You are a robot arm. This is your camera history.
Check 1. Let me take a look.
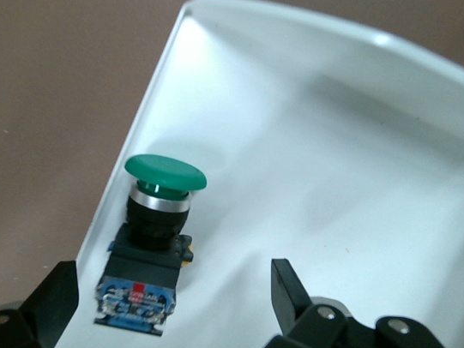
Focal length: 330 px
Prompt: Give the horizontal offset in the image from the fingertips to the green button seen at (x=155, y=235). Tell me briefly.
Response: Close to 0.8 cm to the left.

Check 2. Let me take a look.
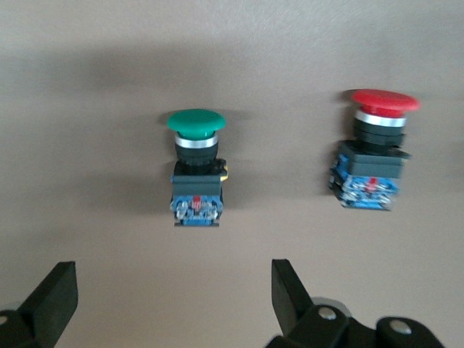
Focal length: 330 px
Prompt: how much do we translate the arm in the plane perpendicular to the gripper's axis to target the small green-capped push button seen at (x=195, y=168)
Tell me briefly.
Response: That's 1.2 cm to the right and 3.7 cm up.

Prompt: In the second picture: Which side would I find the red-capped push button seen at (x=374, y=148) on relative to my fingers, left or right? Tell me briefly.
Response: Right!

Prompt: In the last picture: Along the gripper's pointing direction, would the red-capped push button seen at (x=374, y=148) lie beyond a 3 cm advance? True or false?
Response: True

